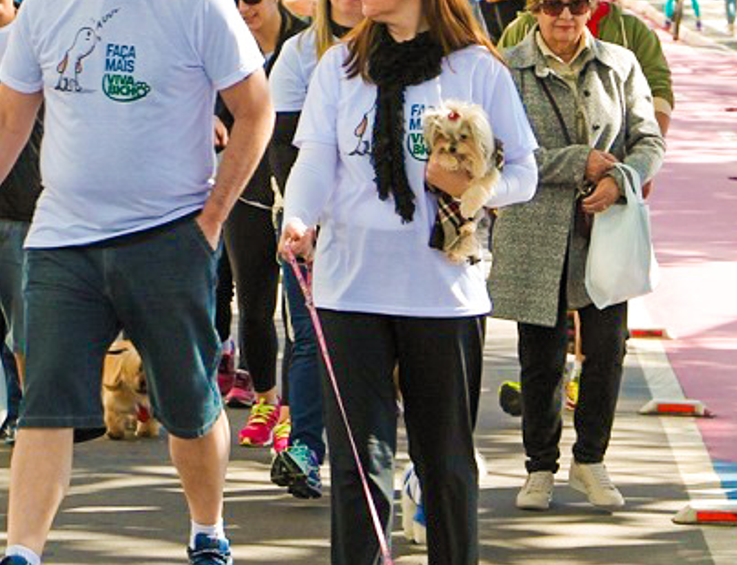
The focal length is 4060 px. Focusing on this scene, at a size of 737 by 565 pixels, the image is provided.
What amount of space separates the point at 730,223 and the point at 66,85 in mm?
17840

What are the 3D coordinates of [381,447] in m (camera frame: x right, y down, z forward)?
(0.03, 0.39, 9.73)

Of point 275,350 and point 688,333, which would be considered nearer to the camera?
point 275,350

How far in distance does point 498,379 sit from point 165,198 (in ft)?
24.4

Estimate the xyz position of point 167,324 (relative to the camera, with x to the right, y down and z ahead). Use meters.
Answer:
(-0.53, 0.11, 10.65)

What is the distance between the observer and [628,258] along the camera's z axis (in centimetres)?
1292

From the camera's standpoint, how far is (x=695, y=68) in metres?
56.4

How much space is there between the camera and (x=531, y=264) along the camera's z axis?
1313 centimetres

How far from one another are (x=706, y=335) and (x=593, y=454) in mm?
6847

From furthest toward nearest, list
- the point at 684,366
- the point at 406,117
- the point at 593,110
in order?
the point at 684,366 > the point at 593,110 > the point at 406,117

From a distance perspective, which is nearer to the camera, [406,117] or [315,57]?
[406,117]

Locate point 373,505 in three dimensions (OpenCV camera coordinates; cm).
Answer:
(1, 53, 970)

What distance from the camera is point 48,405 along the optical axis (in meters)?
10.6

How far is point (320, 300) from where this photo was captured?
9774 mm

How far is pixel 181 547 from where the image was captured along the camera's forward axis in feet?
41.2

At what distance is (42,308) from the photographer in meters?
10.6

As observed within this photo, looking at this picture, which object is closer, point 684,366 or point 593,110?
point 593,110

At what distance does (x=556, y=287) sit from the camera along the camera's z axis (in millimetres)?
13039

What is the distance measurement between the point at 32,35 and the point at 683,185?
21776mm

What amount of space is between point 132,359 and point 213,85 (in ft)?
16.1

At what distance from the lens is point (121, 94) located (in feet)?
34.1

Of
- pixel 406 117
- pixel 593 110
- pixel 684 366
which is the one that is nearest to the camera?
pixel 406 117

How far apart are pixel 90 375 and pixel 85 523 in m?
2.52
